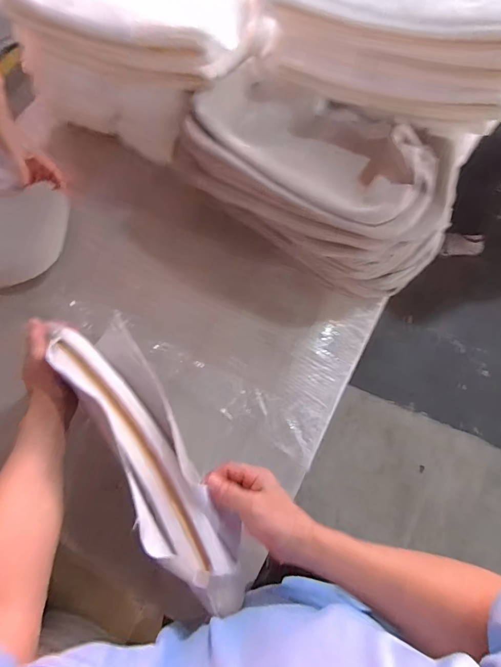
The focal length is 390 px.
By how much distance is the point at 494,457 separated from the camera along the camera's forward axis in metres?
1.327

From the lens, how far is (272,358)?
74.4 centimetres

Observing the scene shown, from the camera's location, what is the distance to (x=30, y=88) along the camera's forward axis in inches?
34.38

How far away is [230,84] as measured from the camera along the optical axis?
70.1 cm

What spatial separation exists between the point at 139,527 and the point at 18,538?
0.389ft

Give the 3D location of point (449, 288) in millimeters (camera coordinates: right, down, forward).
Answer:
(770, -174, 1514)

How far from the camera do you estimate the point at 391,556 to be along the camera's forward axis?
392mm

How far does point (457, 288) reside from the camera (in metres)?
1.502

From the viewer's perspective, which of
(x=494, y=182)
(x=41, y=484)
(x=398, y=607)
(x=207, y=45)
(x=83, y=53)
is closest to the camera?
(x=398, y=607)

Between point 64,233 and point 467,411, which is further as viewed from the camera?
point 467,411

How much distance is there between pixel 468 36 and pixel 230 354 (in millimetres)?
638

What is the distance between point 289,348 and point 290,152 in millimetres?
353

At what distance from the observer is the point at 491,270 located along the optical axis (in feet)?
4.861

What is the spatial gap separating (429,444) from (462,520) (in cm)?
25.7

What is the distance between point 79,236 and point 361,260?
578mm

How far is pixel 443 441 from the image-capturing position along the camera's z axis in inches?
52.68

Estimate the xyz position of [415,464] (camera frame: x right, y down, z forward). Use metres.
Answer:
(0.561, 0.444, 1.324)

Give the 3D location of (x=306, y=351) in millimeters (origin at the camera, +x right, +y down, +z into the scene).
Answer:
(106, 33, 738)

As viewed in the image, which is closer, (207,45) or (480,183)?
(207,45)

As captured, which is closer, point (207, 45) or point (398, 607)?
point (398, 607)

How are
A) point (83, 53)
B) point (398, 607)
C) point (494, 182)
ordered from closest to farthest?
point (398, 607) < point (83, 53) < point (494, 182)

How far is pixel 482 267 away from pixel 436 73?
103.3 cm

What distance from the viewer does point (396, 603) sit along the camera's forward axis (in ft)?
1.224
